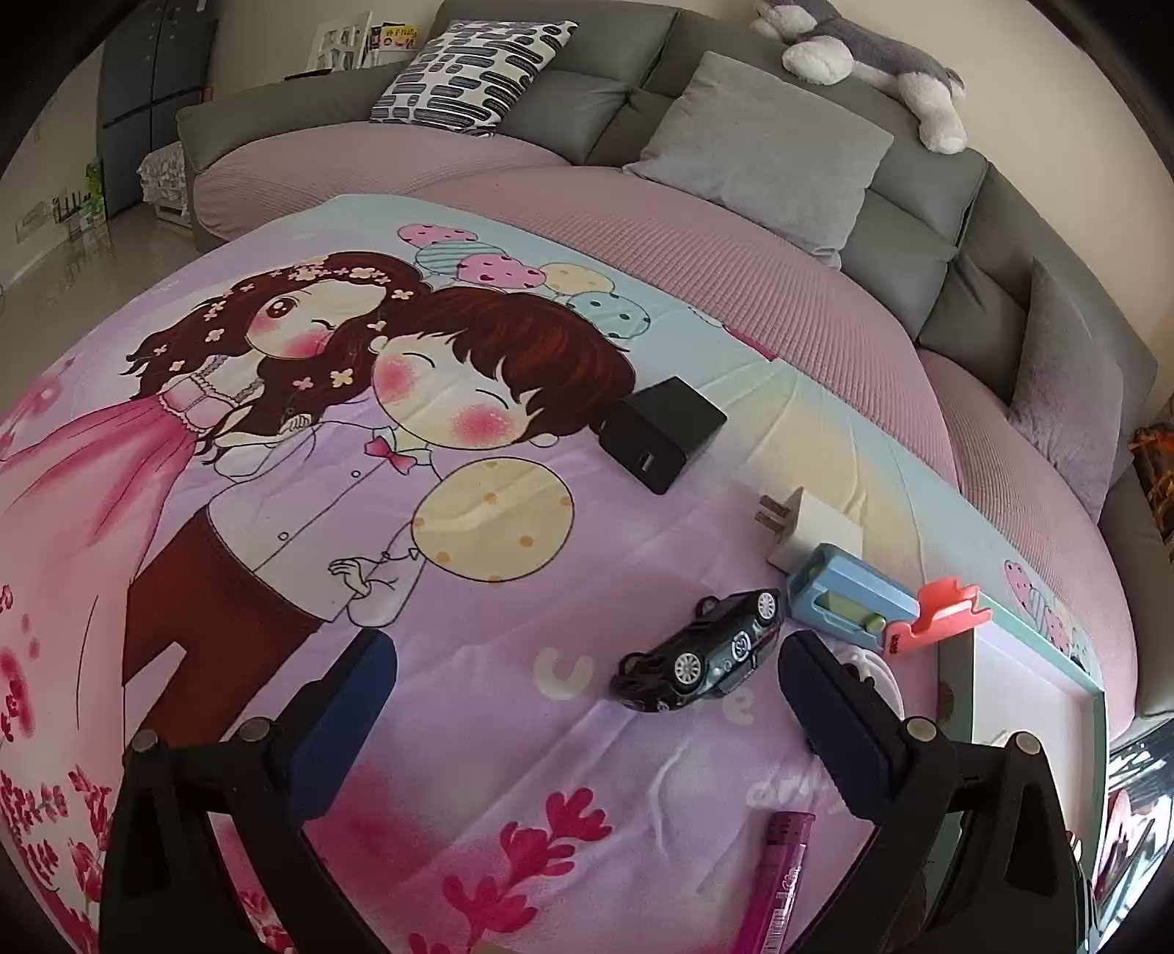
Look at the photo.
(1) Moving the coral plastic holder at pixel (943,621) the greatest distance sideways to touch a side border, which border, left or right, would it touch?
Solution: Left
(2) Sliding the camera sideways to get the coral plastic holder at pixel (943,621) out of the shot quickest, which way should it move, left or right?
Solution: Left
